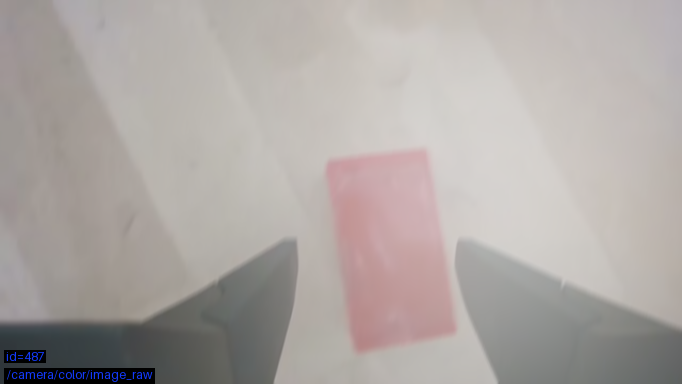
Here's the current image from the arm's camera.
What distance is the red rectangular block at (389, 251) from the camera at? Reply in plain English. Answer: I'd say 11.0 cm.
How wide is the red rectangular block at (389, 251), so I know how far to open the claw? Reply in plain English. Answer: About 3.4 cm.
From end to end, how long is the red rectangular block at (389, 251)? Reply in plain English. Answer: It measures roughly 6.1 cm.
